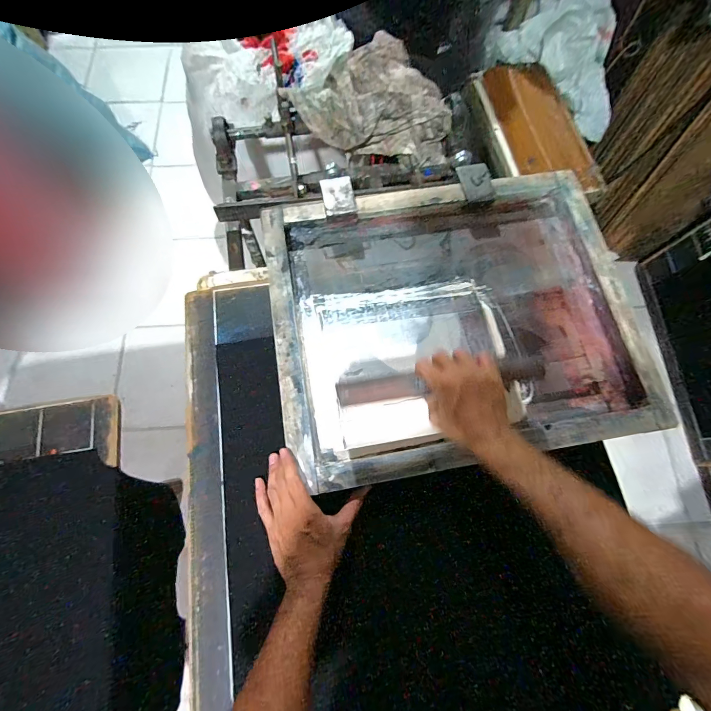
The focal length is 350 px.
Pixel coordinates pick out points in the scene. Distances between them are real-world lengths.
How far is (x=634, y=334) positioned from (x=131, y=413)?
1544 millimetres

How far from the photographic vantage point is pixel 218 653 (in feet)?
1.43

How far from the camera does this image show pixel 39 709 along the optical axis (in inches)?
25.24

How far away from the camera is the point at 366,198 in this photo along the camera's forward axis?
606mm

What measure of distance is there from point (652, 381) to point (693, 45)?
41.88 inches

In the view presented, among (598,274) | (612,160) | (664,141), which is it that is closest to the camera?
(598,274)

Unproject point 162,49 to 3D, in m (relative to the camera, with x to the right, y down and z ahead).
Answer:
(-0.987, -1.559, 1.779)

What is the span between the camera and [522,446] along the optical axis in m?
0.37

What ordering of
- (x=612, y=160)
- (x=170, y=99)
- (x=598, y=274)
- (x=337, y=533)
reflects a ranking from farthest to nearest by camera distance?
(x=170, y=99), (x=612, y=160), (x=598, y=274), (x=337, y=533)

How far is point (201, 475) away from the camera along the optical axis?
1.637ft

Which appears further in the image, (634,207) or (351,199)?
(634,207)

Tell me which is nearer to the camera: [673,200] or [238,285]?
[238,285]

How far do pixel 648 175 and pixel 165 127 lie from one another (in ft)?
6.74

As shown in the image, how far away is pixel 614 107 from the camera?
1.18 m

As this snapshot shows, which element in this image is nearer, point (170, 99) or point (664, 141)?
point (664, 141)

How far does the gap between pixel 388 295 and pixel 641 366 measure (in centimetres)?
40.2

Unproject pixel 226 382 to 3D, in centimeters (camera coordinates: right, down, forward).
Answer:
(-20.2, 4.3, 54.4)

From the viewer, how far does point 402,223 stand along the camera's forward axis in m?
0.62

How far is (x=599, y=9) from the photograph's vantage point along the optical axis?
1100 mm

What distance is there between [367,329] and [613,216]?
4.646ft

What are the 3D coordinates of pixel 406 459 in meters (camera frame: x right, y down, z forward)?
(0.072, 0.145, 0.487)

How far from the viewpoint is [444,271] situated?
0.61 meters

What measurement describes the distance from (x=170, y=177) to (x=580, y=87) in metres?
1.68
